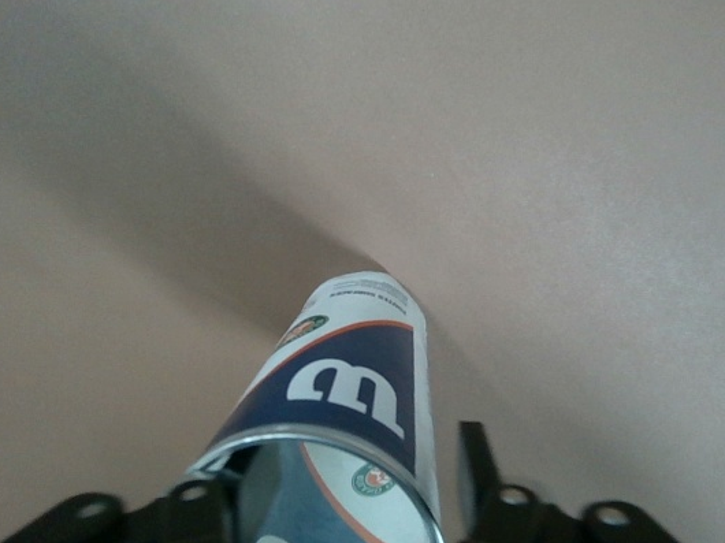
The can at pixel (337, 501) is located 1.9 centimetres from the end effector's fingertips.
